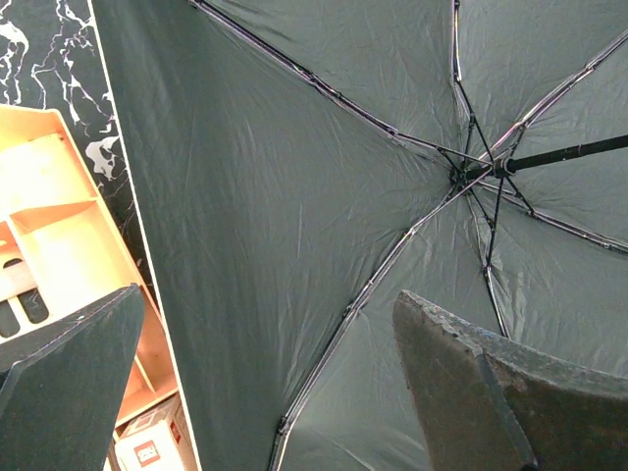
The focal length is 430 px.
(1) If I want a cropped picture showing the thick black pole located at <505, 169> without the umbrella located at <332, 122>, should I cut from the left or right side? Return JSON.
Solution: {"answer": "left"}
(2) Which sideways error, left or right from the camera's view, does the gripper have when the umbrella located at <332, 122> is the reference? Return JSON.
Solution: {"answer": "left"}
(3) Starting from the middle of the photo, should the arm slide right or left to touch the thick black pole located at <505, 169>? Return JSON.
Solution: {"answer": "right"}
